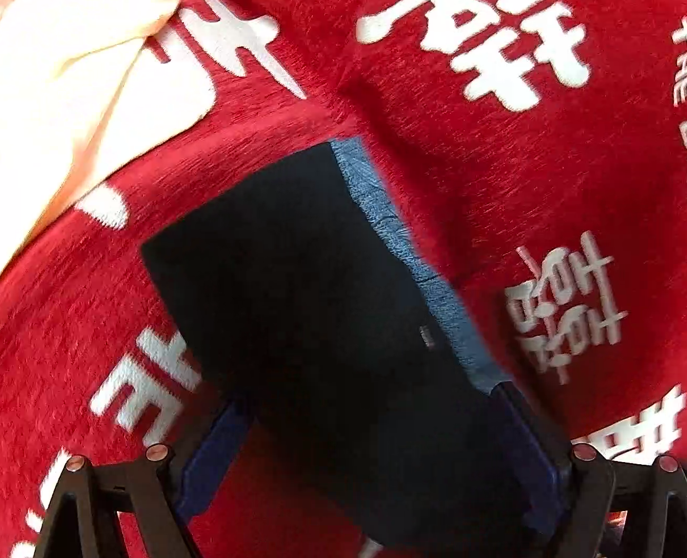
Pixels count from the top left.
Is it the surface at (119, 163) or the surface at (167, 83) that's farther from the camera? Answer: surface at (167, 83)
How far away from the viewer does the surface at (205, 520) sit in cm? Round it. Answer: 12
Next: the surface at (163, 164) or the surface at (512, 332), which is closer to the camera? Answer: surface at (163, 164)
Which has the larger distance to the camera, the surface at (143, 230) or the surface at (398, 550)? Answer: surface at (398, 550)
